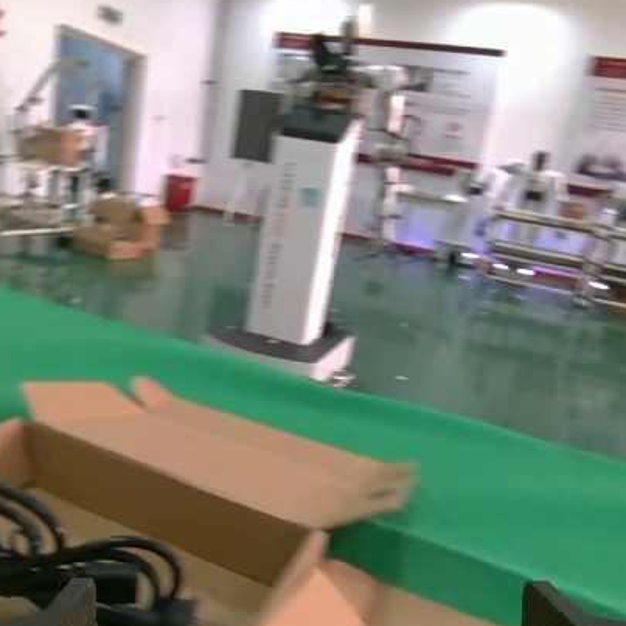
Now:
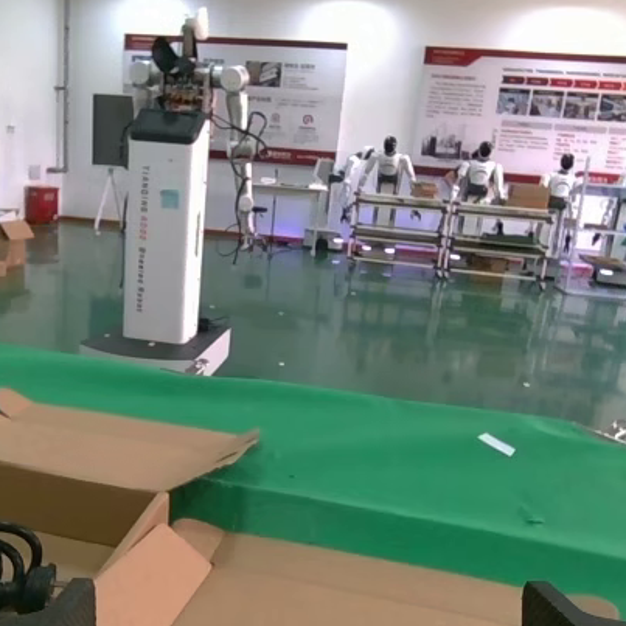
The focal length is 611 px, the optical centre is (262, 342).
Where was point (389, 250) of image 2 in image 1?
[525, 271]
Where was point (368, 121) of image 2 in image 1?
[519, 134]
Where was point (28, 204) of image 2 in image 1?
[167, 191]
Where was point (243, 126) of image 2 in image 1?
[392, 129]
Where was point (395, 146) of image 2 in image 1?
[546, 162]
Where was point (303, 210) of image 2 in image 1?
[437, 220]
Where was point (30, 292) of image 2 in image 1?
[158, 276]
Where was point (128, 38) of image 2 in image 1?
[279, 36]
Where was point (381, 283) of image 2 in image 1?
[511, 305]
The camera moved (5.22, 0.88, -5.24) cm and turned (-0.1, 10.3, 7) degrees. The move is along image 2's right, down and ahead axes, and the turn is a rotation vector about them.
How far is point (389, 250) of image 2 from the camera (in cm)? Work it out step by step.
In image 1: (525, 271)
Lens distortion: small
Corrected for the turn = (525, 271) rotated by (0.1, -10.3, -7) degrees = (393, 251)
Shift in x = 393 − 389 = 4 px, too small to triangulate
Depth ≈ 611.5 cm
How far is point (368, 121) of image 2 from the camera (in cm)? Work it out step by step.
In image 1: (519, 134)
Lens distortion: small
Corrected for the turn = (519, 134) rotated by (0.1, -10.3, -7) degrees = (373, 122)
Shift in x = 373 − 368 = 5 px, too small to triangulate
Depth ≈ 624.6 cm
